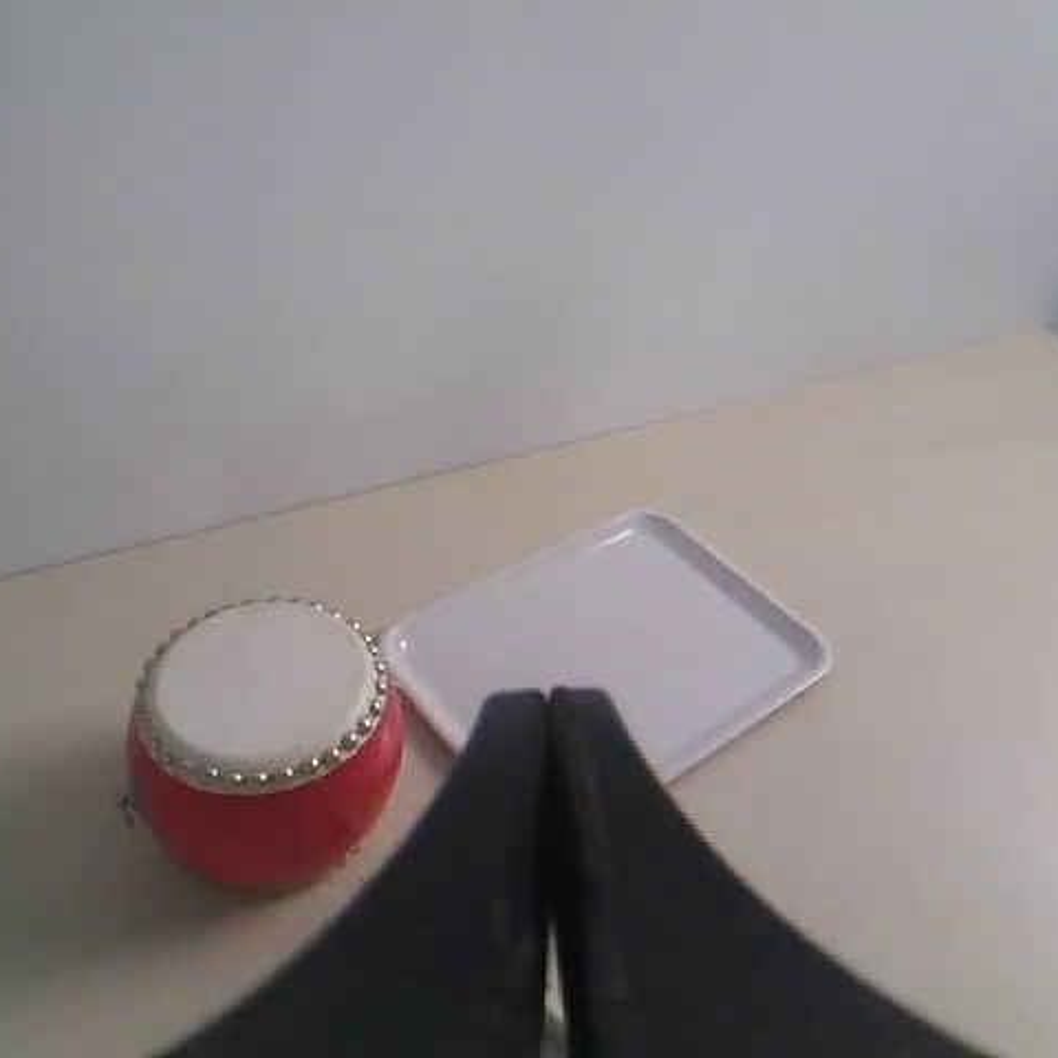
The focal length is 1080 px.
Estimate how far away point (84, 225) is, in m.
0.606
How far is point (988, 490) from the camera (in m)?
0.897
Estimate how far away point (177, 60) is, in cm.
57.4
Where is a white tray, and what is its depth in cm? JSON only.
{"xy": [631, 611], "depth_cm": 74.9}
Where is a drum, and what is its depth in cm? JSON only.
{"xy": [267, 710], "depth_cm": 52.7}
